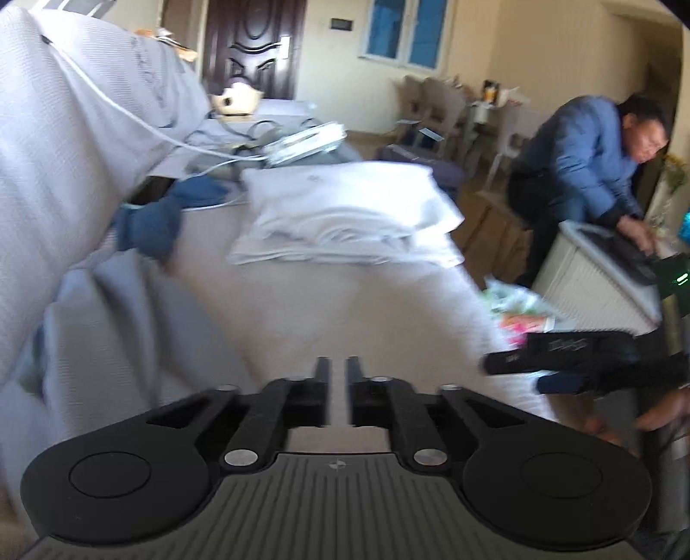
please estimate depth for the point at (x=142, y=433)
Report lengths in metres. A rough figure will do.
about 0.06 metres

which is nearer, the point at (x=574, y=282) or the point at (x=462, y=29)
the point at (x=574, y=282)

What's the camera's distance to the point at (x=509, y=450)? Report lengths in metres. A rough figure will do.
about 0.06 metres

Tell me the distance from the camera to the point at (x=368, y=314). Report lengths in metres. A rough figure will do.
about 0.38 metres

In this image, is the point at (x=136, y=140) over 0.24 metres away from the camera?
yes

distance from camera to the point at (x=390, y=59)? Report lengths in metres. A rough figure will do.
about 2.90 metres

